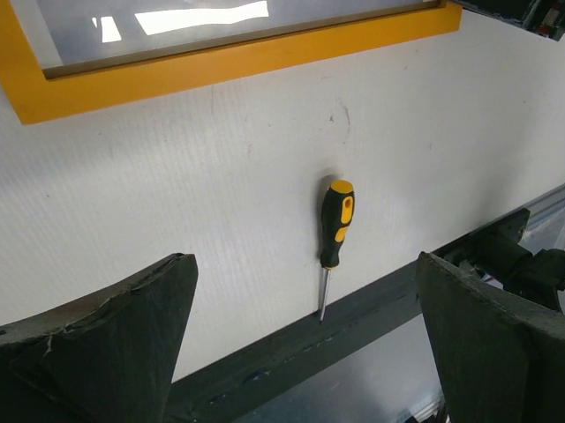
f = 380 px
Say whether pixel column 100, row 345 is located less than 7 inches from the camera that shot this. Yep.
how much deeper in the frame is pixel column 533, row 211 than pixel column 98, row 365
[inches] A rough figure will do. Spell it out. Twenty-one inches.
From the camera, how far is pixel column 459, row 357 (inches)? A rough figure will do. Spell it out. Four inches.
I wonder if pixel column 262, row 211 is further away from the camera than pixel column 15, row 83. Yep.
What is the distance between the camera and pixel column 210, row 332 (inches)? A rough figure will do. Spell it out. Fifteen inches.
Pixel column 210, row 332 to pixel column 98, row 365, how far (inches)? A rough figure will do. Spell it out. Thirteen inches.
